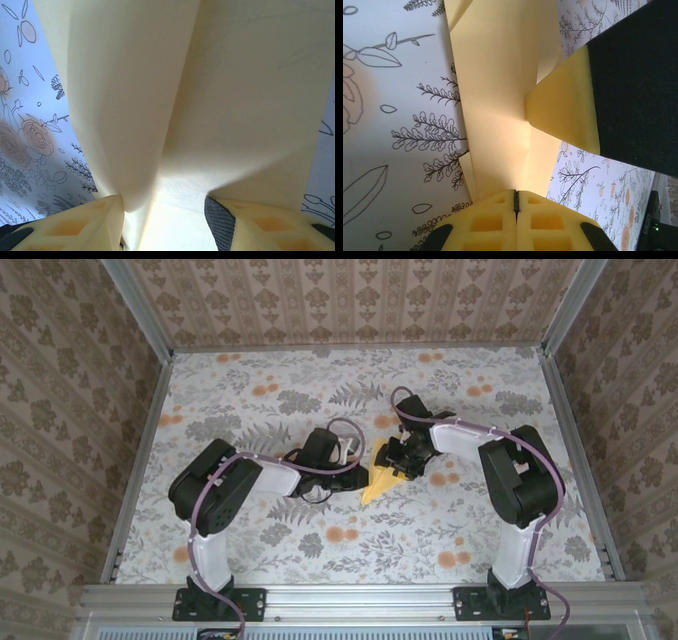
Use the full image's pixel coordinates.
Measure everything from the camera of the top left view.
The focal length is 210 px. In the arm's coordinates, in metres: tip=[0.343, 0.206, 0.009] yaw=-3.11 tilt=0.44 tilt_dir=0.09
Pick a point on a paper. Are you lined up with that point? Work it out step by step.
Paper: pixel (235, 78)
Where the gripper would land: (175, 196)
Offset right in the picture ≈ 0.020 m
Offset up in the picture ≈ 0.058 m
Picture right, in the arm's axes = (cos(yaw), sin(yaw)) = (cos(-3.11), sin(-3.11)) = (-1.000, -0.032)
Picture up, in the arm's axes = (-sin(yaw), cos(yaw)) = (0.032, -1.000)
Move = offset right × picture right + offset up × picture up = 0.020 × (-1.000, -0.032) + 0.058 × (0.032, -1.000) = (-0.018, -0.059) m
Goal = tip + move = (0.343, 0.206) + (-0.018, -0.059) = (0.325, 0.147) m
Length of the move = √((-0.018)² + (-0.059)²) = 0.062 m
Lined up (within 0.02 m)? 0.062 ≥ 0.02, so no
